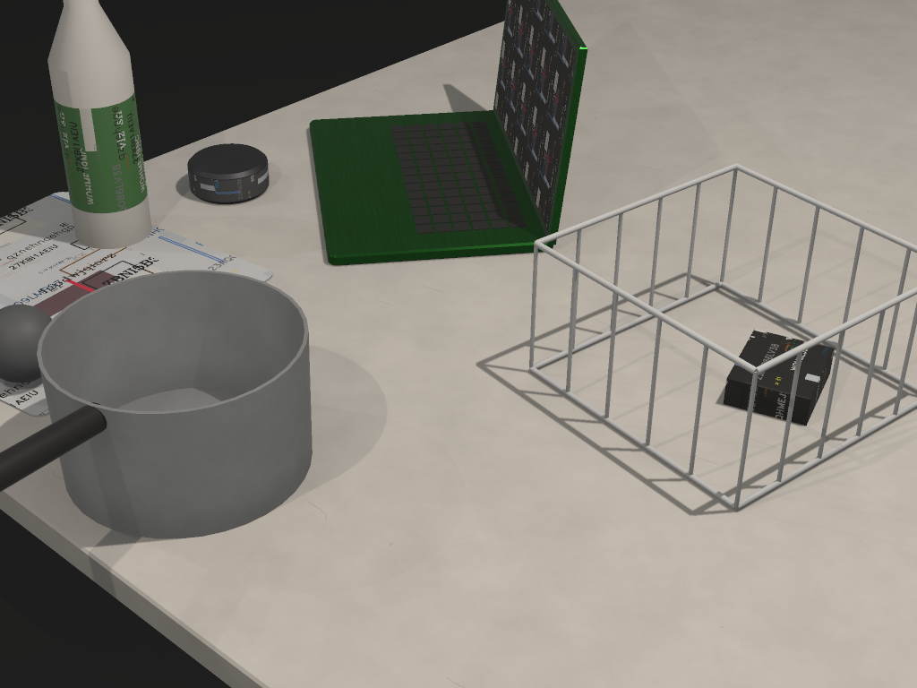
What distance is pixel 652,506 from the camera at? Round it.

106 cm.

Distance of pixel 302,472 from the lens? Round it.

108 cm.

Determine whether the laptop at 459,159 is located at a distance greater than 65 cm from the camera. True or false?

True.

From this vantage point, how far off is the ball at 21,342? Round it.

115 cm.

Compute the norm of the vector from pixel 297,443 to the pot at 168,368. Round it.

17 cm.

Judging from the image, how far is pixel 555,138 from the can at 228,174? Round it.

35 cm.

